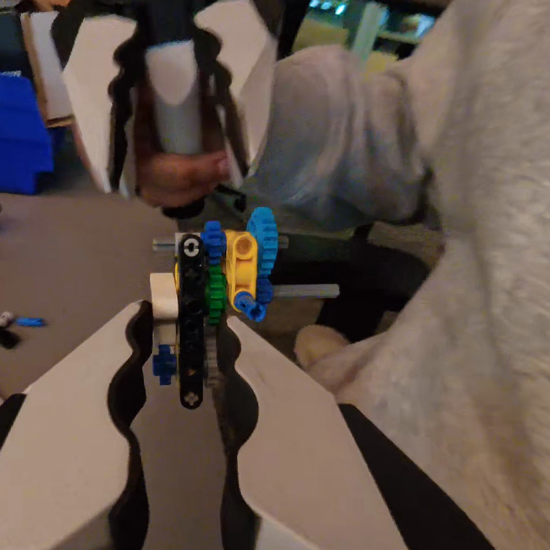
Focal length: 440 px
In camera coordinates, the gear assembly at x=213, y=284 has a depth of 139 mm.
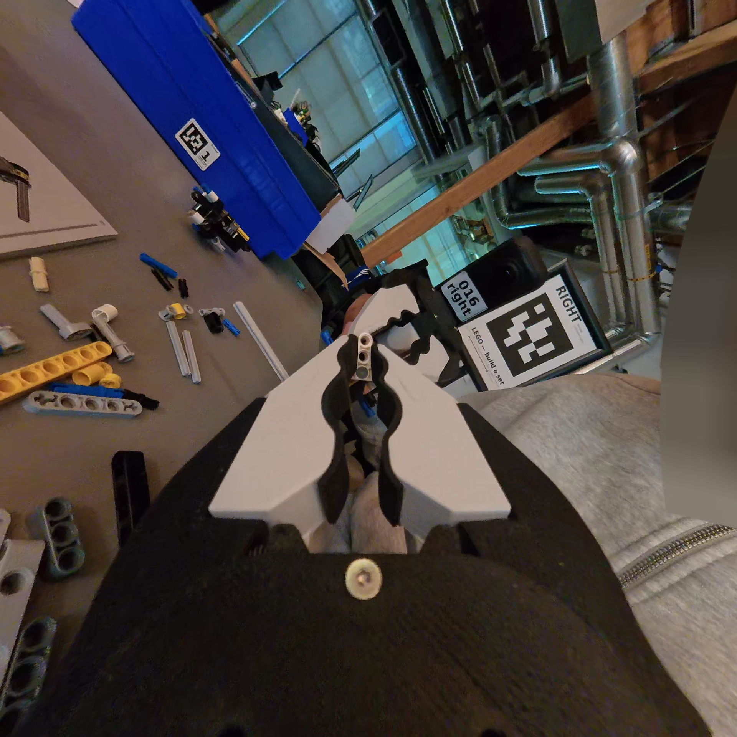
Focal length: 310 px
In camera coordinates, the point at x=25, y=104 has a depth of 190 mm.
